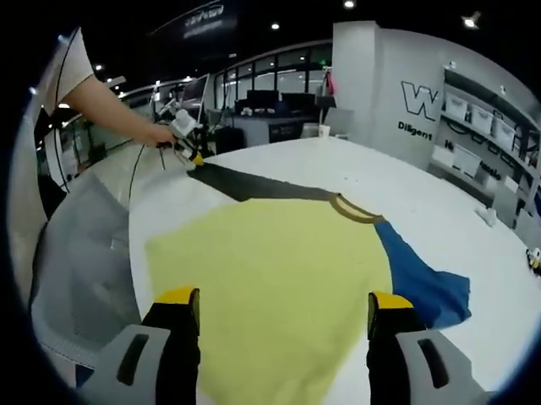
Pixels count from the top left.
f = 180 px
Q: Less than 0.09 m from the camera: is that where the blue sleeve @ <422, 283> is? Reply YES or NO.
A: NO
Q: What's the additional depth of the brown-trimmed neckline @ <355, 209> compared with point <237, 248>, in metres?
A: about 0.099 m
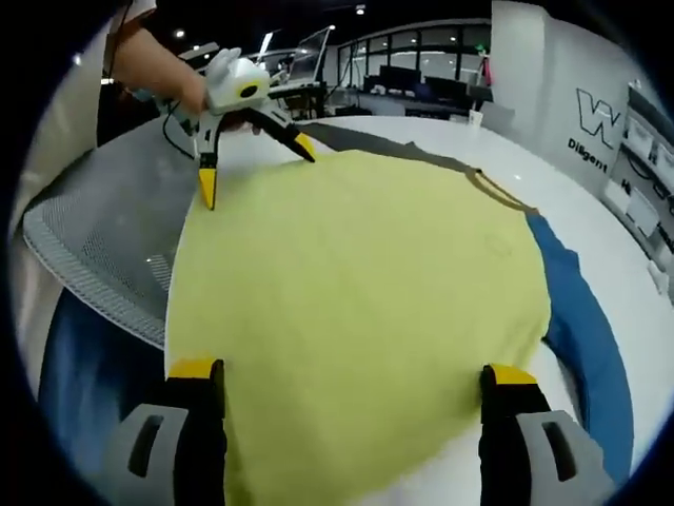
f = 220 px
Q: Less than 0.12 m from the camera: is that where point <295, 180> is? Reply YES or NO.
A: NO
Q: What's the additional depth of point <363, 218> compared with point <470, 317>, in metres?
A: about 0.075 m
